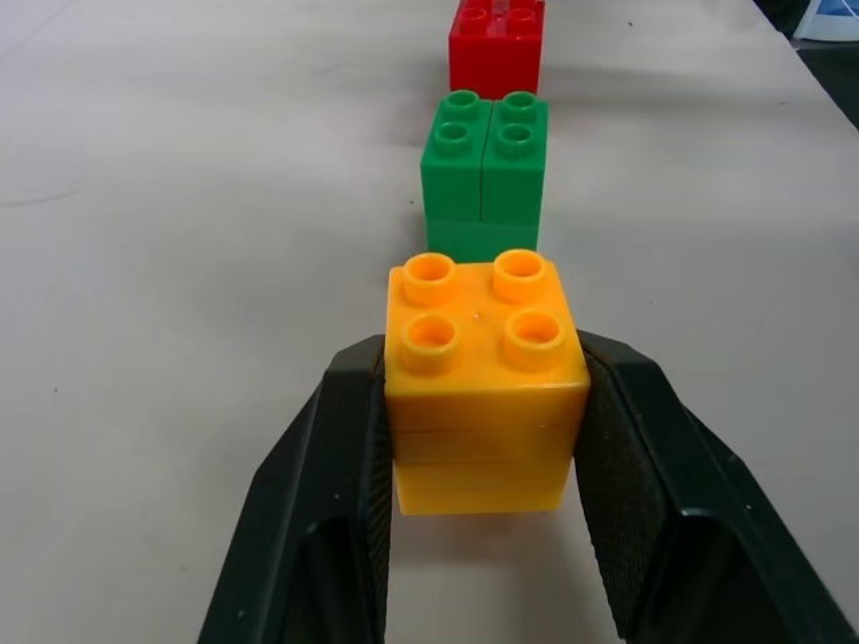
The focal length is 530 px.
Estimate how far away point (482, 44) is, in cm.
17.4
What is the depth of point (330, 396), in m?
0.071
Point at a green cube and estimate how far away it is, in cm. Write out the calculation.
Pixel: (451, 160)
Opposite edges: (425, 152), (482, 158)
Size in the image = √((482 - 425)² + (158 - 152)²) = 57 px
Real size ≈ 1.5 cm
Depth = focal length · real size / size in the image = 530 · 1.5 / 57 = 13.9 cm
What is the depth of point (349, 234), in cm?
16.9
